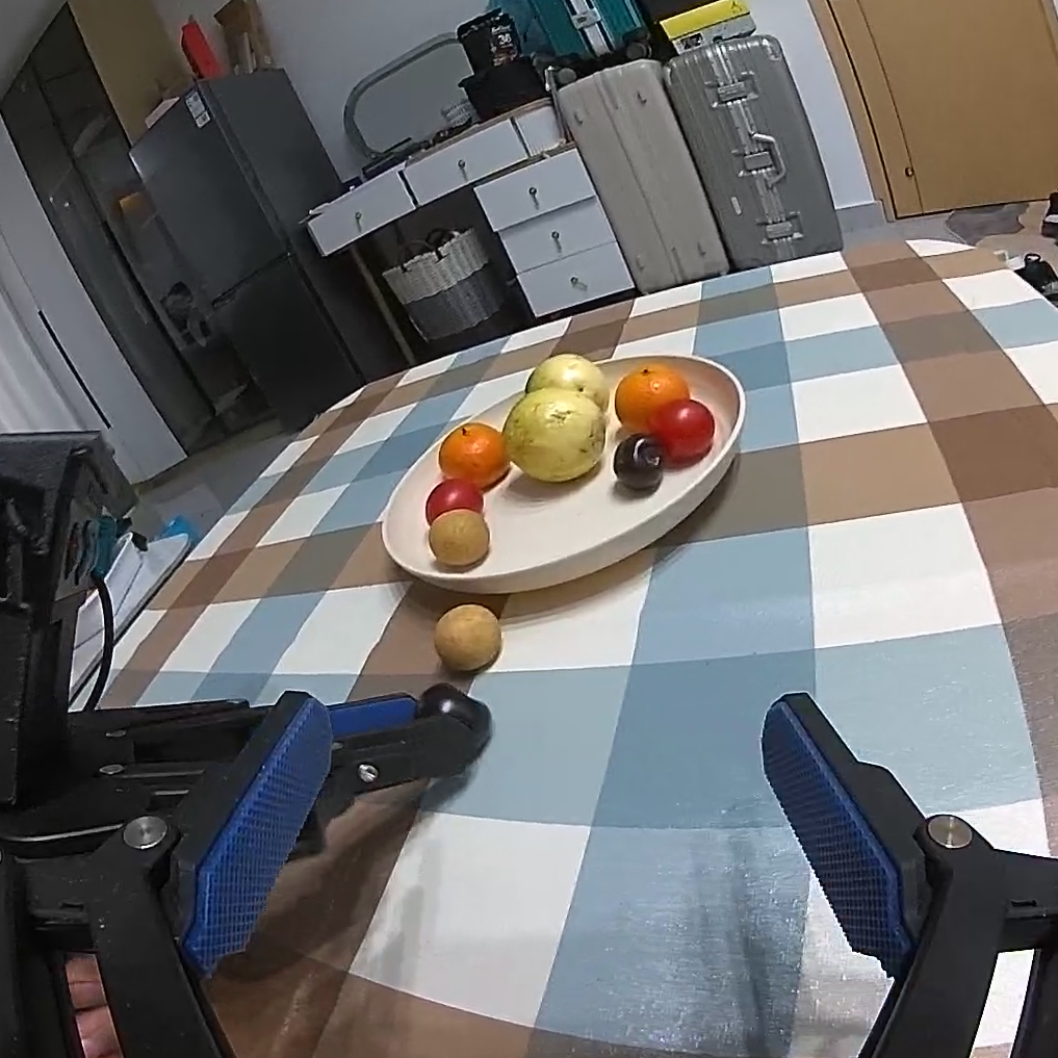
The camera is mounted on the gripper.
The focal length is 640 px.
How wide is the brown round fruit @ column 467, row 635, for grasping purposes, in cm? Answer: 2.5cm
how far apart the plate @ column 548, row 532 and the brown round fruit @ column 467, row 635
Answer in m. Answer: 0.077m
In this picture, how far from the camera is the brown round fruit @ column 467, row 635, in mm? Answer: 231mm
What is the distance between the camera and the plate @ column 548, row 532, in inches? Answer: 11.5in
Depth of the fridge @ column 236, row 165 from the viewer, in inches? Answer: 72.5in
